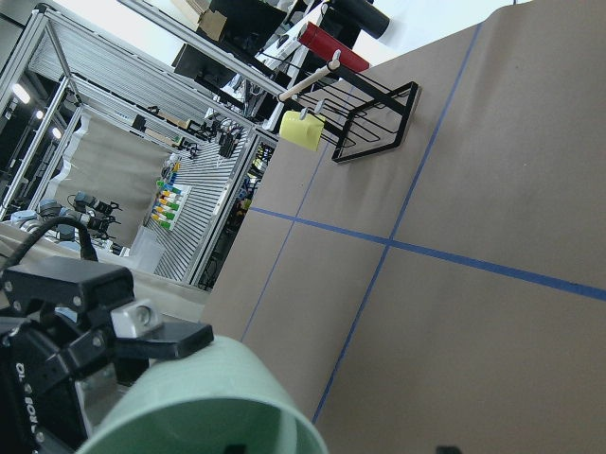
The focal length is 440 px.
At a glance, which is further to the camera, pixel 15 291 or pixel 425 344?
pixel 425 344

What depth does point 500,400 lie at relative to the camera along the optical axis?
17.16 inches

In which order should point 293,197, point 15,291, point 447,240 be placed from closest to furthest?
point 15,291, point 447,240, point 293,197

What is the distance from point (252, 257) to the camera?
1223 mm

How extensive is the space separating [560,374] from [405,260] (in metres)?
0.277

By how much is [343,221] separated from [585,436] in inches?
21.86

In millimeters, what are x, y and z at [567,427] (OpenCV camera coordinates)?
(227, 174, 373)

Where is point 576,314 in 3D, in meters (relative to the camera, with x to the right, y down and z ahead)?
(0.254, 0.083, 0.406)

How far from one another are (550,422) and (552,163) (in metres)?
0.276

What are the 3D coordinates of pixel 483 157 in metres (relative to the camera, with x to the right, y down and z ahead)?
(0.245, -0.092, 0.593)

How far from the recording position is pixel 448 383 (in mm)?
498

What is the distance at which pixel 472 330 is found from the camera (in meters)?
0.499

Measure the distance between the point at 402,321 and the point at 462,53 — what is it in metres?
0.462

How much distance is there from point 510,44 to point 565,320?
1.389 feet

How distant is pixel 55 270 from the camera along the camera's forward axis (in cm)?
20.5

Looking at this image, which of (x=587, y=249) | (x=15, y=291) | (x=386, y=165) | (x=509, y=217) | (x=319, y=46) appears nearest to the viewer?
(x=15, y=291)

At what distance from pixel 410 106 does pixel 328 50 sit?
558mm

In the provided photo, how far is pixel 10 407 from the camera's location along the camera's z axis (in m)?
0.232

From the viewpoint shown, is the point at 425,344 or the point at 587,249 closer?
the point at 587,249

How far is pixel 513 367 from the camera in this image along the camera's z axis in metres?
0.438

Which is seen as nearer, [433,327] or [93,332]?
[93,332]

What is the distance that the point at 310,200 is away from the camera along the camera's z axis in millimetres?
1038

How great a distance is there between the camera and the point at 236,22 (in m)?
2.070
